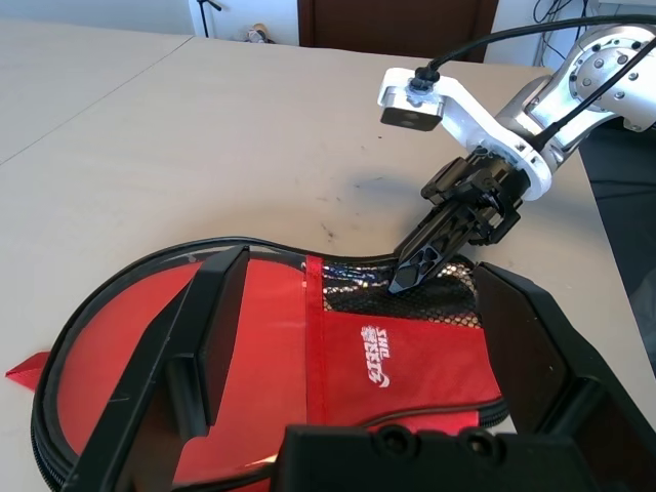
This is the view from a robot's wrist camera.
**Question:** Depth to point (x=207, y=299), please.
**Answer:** About 9.2 centimeters

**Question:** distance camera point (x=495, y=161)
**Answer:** About 29.3 centimeters

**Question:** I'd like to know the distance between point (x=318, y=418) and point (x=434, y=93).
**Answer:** About 23.5 centimeters

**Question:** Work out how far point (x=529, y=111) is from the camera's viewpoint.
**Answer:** About 30.6 centimeters

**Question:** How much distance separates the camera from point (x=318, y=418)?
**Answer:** About 23.4 centimeters

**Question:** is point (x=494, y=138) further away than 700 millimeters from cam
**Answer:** No

